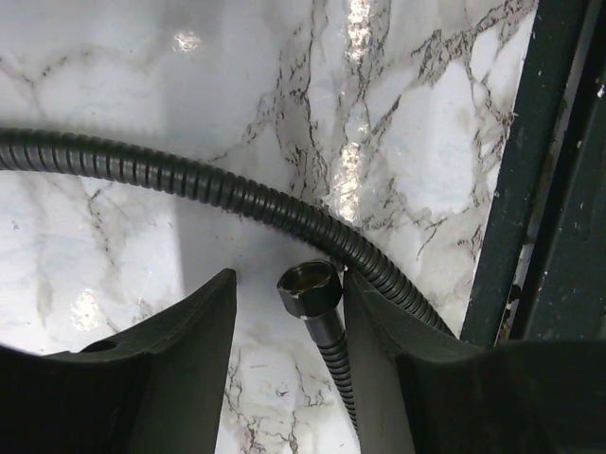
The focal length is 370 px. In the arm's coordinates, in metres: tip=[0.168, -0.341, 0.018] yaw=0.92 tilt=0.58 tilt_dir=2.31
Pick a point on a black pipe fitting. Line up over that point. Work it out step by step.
Black pipe fitting: pixel (310, 288)
Spot straight below the gripper: (289, 278)
Error right in the image ≈ 0.007 m
Error up in the image ≈ -0.001 m
Image right, in the arm's axes = (cos(yaw), sin(yaw)) = (cos(0.92), sin(0.92)) = (0.606, 0.796)
Image up, in the arm's axes = (-sin(yaw), cos(yaw)) = (-0.796, 0.606)
Move = error right × image right + error up × image up = 0.007 × (0.606, 0.796) + (-0.001) × (-0.796, 0.606) = (0.005, 0.005) m
New position = tip + move = (0.168, -0.341) + (0.005, 0.005) = (0.173, -0.336) m
Distance to move = √(0.005² + 0.005²) = 0.007 m
Already lined up (within 0.02 m)? 0.007 < 0.02, so yes
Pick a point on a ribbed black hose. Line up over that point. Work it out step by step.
Ribbed black hose: pixel (26, 148)
Spot straight below the gripper: (289, 278)
Error right in the image ≈ -0.085 m
Error up in the image ≈ 0.052 m
Image right, in the arm's axes = (cos(yaw), sin(yaw)) = (cos(0.92), sin(0.92)) = (0.606, 0.796)
Image up, in the arm's axes = (-sin(yaw), cos(yaw)) = (-0.796, 0.606)
Move = error right × image right + error up × image up = -0.085 × (0.606, 0.796) + 0.052 × (-0.796, 0.606) = (-0.093, -0.036) m
New position = tip + move = (0.168, -0.341) + (-0.093, -0.036) = (0.075, -0.377) m
Distance to move = √((-0.093)² + (-0.036)²) = 0.100 m
Already lined up (within 0.02 m)? 0.100 ≥ 0.02, so no
